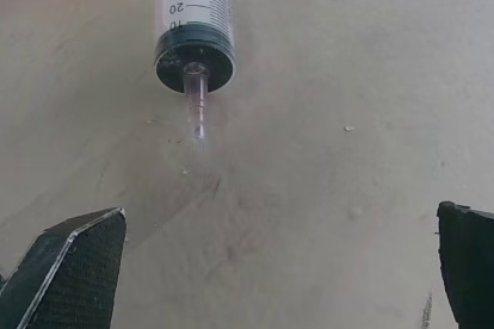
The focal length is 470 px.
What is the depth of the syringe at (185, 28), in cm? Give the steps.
Physical size ≈ 3.2 cm
Edge pixels: (156, 28), (232, 28)
Apparent size = 232 - 156 = 76 px
Distance from the camera = focal length · physical size / apparent size = 470 · 3.2 / 76 = 19.8 cm
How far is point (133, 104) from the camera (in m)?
0.209
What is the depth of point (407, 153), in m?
0.196
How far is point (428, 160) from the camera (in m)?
0.194
